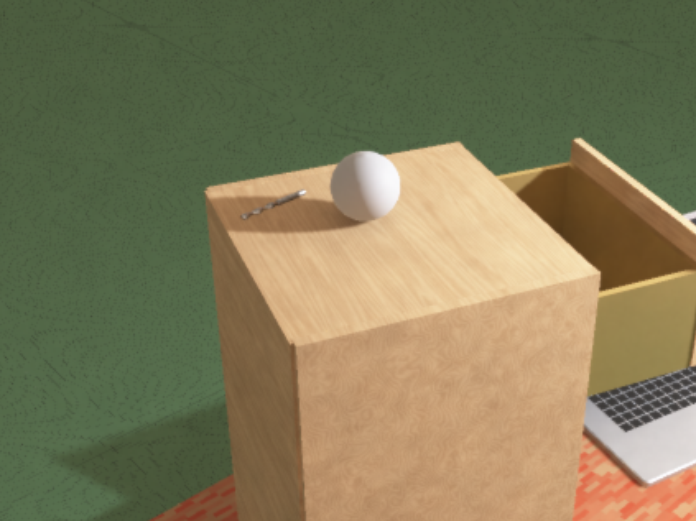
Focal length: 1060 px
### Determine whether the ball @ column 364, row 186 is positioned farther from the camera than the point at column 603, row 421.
No

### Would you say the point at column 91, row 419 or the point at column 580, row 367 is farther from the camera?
The point at column 91, row 419 is the farther one.

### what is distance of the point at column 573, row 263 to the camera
The point at column 573, row 263 sits about 102 cm away.

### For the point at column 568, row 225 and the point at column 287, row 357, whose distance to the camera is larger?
Probably the point at column 568, row 225.

